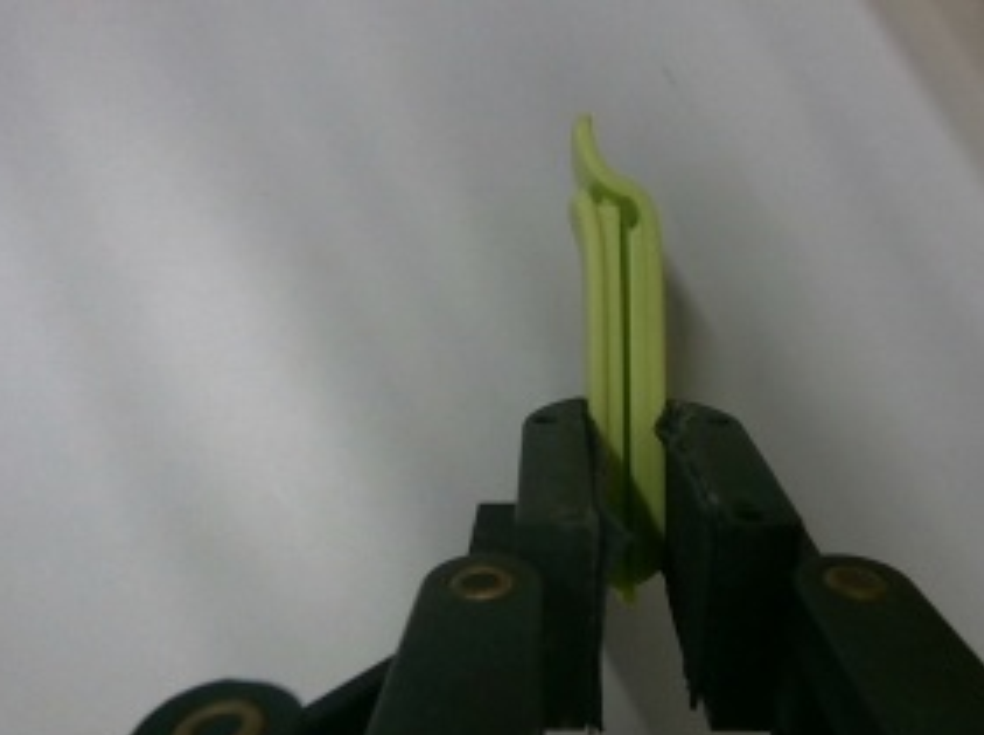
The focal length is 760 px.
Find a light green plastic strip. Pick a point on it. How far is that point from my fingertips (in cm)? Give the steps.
Where the fingertips would meet: pixel (622, 463), depth ≈ 11.2 cm
Light green plastic strip: pixel (611, 211), depth ≈ 8.7 cm
Forward = object depth - fingertip depth = 8.7 - 11.2 = -2.5 cm
Right of the fingertips ≈ -0.3 cm
Down from the fingertips ≈ -3.0 cm
Straight-line distance = √(forward² + right² + down²) = √((-2.5)² + (-0.3)² + (-3.0)²) = 3.9 cm
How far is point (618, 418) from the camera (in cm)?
8.7
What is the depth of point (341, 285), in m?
0.127
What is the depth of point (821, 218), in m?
0.137
